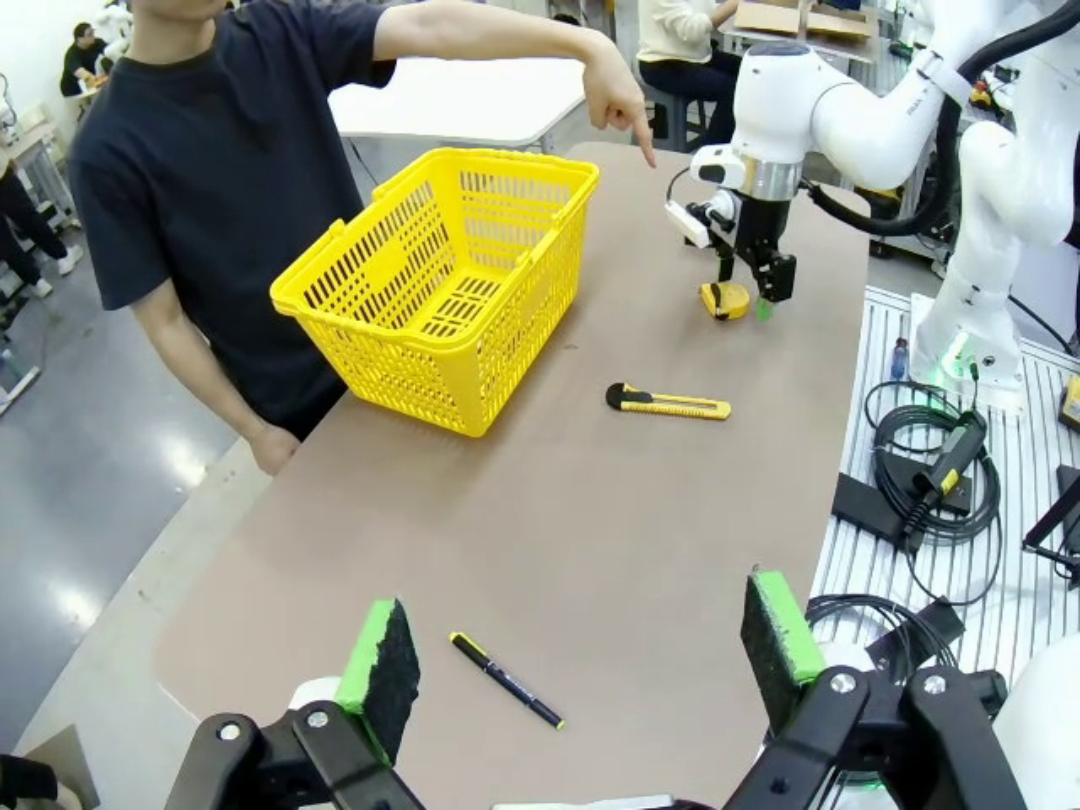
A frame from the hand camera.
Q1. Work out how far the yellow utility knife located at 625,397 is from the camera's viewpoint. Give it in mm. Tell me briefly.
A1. Close to 701mm.

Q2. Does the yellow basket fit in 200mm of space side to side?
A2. No.

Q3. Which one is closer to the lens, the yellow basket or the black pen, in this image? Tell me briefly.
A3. The black pen is nearer.

